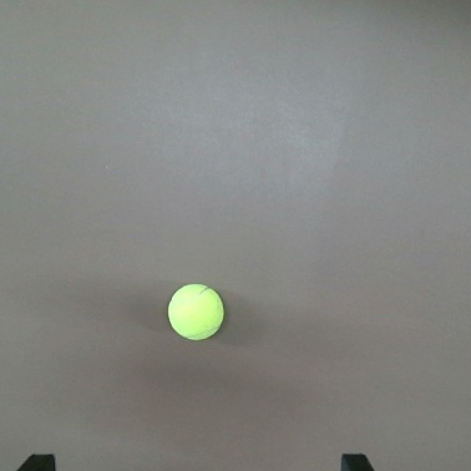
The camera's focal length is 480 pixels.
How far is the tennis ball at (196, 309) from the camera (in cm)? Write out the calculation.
True size ≈ 6.4 cm
Edge pixels: (196, 284), (196, 339)
Size in the image = 339 - 284 = 55 px
Distance from the camera = focal length × true size / size in the image = 480 × 6.4 / 55 = 55.9 cm
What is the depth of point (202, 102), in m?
0.564
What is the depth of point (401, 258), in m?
0.588
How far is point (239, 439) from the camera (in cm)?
63.0
